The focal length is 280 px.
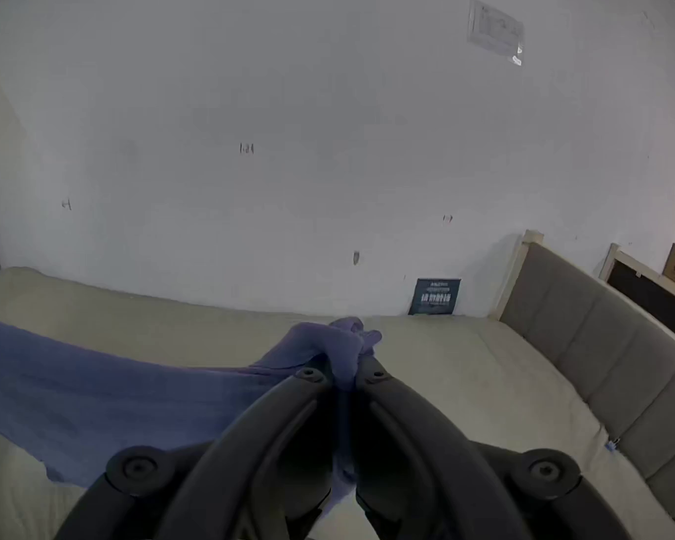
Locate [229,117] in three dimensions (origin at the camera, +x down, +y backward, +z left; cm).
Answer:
(-38.1, -61.0, 28.2)

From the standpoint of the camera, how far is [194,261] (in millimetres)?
778

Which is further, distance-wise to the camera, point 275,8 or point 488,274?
point 488,274

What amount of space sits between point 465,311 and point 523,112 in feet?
2.458

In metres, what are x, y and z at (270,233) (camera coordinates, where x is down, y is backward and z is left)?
(-0.099, -0.770, 0.188)

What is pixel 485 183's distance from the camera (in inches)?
30.57

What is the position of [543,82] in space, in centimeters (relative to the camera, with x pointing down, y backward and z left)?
(-61.7, -62.9, -70.5)

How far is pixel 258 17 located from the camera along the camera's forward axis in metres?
0.492

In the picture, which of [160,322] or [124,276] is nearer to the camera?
[160,322]

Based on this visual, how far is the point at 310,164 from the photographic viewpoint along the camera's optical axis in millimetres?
696

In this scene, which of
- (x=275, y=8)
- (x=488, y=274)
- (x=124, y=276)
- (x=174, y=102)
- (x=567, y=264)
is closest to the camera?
(x=275, y=8)

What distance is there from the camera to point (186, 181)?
26.31 inches

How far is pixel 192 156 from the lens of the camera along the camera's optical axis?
64.1cm

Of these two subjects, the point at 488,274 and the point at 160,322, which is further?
the point at 488,274

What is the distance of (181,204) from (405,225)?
653 millimetres

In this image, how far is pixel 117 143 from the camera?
0.582 metres

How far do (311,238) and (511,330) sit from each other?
2.476 feet

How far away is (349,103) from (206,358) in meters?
0.728

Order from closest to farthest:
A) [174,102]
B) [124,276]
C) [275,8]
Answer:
1. [275,8]
2. [174,102]
3. [124,276]

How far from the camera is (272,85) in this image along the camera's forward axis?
587mm

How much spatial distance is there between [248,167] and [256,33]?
360 millimetres

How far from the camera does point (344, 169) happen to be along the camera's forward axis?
712mm

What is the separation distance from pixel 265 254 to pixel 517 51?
1.040 meters
